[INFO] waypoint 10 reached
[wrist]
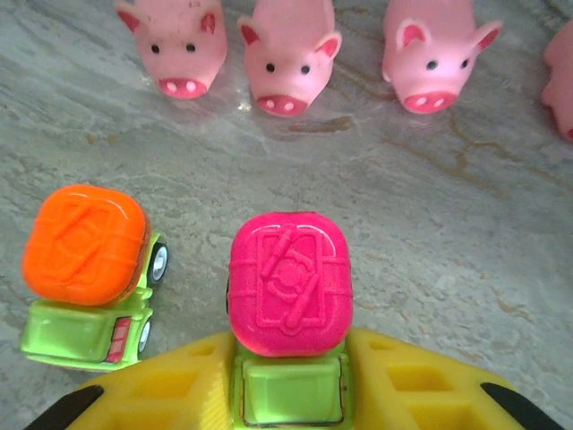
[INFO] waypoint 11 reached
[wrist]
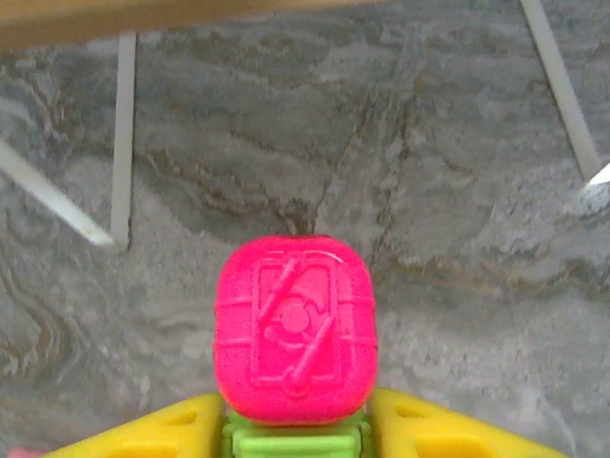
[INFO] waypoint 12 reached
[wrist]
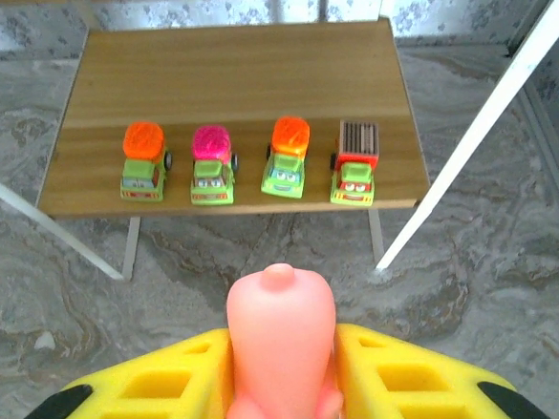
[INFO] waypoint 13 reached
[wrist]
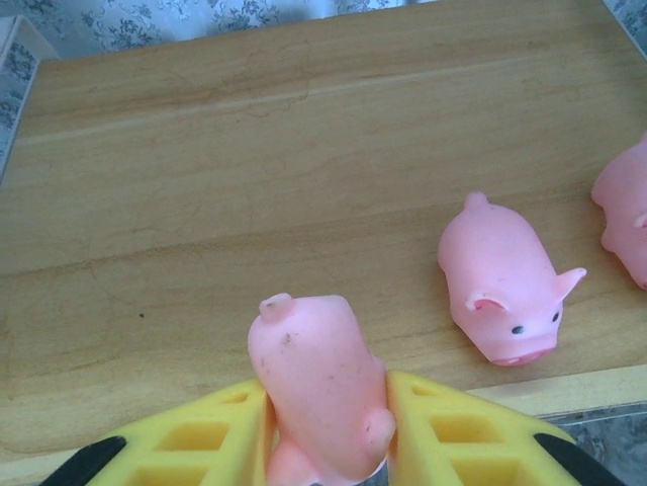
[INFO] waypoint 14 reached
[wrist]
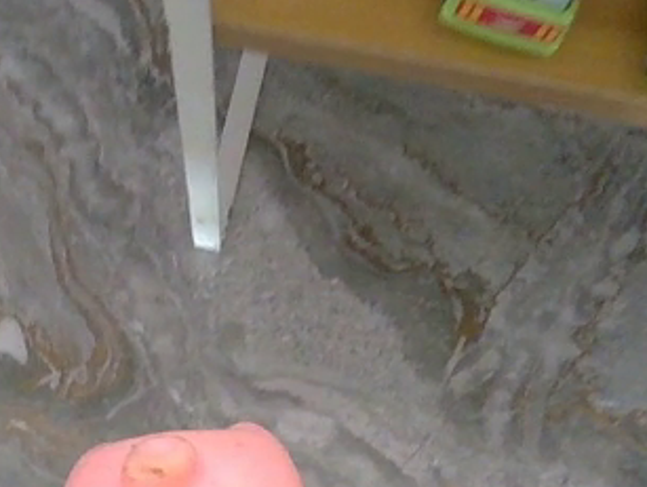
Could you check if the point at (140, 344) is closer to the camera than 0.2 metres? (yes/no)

no

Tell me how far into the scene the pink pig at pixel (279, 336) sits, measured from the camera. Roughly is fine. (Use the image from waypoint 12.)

0.08 metres or so.

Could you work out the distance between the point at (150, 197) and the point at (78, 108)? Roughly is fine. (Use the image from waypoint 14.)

Best guess: 0.06 metres.

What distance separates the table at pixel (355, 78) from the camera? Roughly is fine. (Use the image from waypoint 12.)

It's 0.32 metres away.

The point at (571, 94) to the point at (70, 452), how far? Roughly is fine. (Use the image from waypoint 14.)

About 0.23 metres apart.

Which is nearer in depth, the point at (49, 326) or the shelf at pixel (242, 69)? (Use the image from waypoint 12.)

The nearer one is the shelf at pixel (242, 69).

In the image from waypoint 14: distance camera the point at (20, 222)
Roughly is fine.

Roughly 0.36 metres from the viewpoint.

